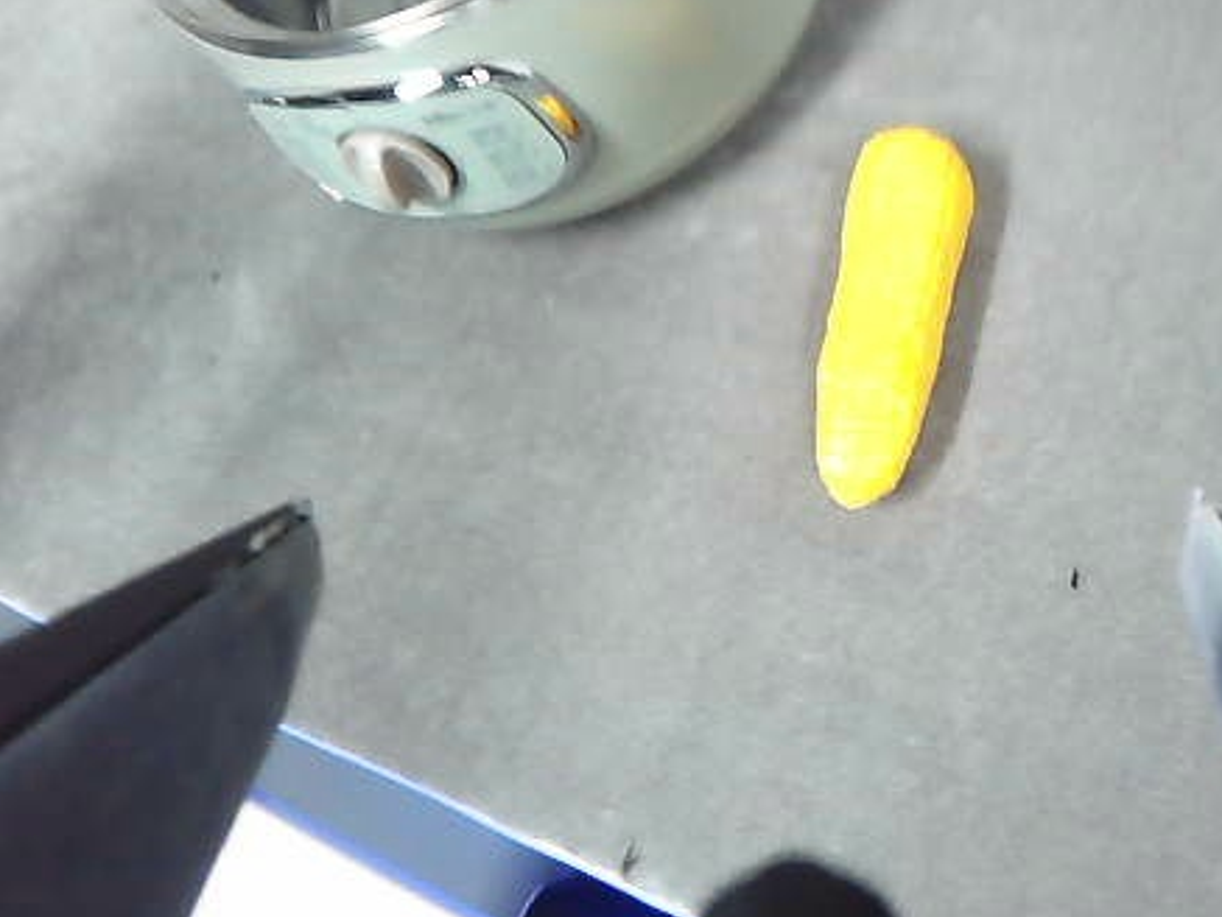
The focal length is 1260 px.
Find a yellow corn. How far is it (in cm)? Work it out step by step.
Location: (910, 202)
Opposite edges: (843, 503), (926, 130)
Size in the image = √((926 − 843)² + (503 − 130)²) = 382 px
Physical size ≈ 12.8 cm
Distance = focal length × physical size ÷ size in the image = 1260 × 12.8 ÷ 382 = 42.2 cm
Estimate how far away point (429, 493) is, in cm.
46.8
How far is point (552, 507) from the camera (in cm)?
44.9
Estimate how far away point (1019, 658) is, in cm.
37.8
